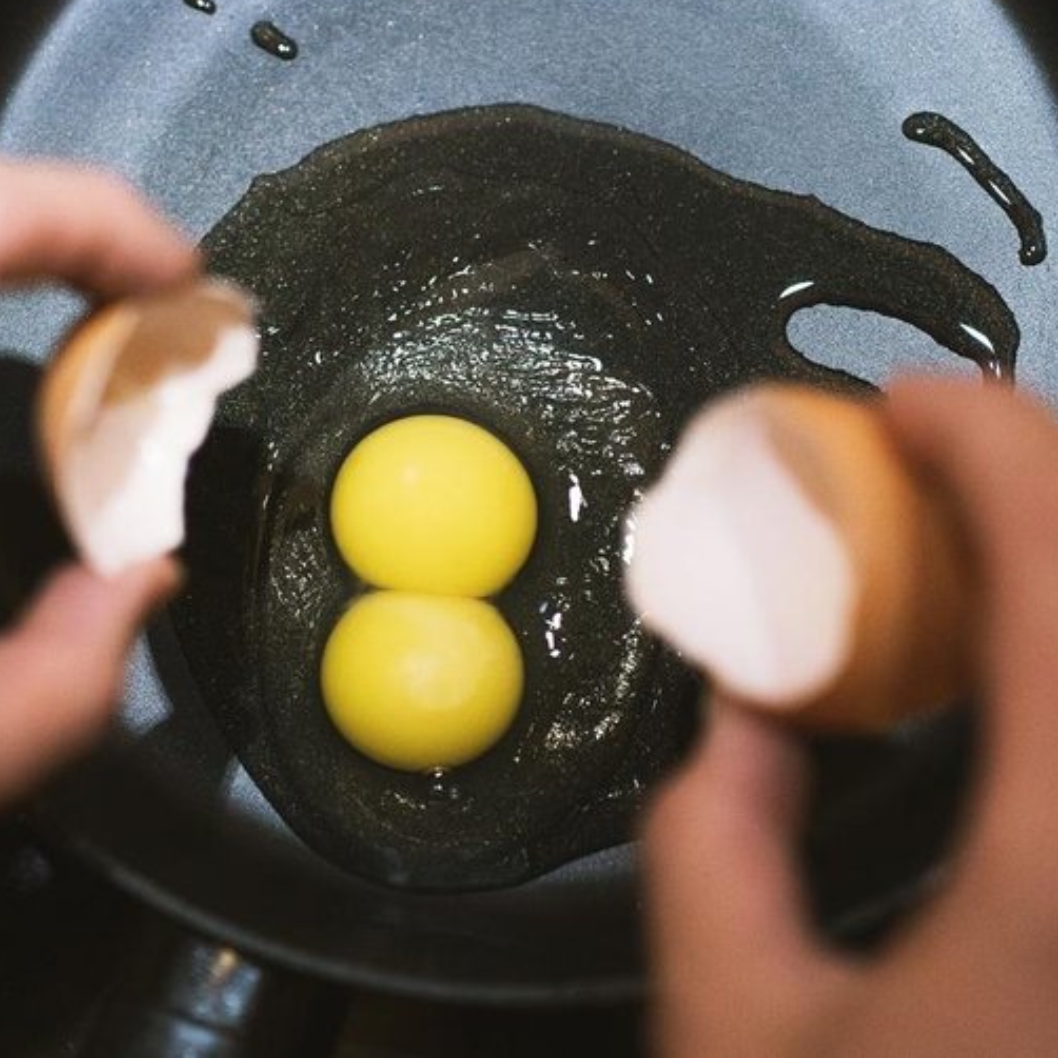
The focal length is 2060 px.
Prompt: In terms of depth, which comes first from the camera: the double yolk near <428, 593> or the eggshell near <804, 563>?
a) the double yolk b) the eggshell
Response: b) the eggshell

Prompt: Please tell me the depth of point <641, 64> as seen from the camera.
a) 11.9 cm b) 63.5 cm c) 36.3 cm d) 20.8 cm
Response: c) 36.3 cm

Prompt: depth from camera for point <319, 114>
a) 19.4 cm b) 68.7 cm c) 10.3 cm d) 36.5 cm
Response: d) 36.5 cm

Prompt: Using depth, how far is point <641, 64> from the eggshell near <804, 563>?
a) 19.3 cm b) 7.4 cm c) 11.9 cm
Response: c) 11.9 cm

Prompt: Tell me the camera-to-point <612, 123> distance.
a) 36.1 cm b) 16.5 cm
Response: a) 36.1 cm

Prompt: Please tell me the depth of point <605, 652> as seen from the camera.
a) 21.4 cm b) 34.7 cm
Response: b) 34.7 cm

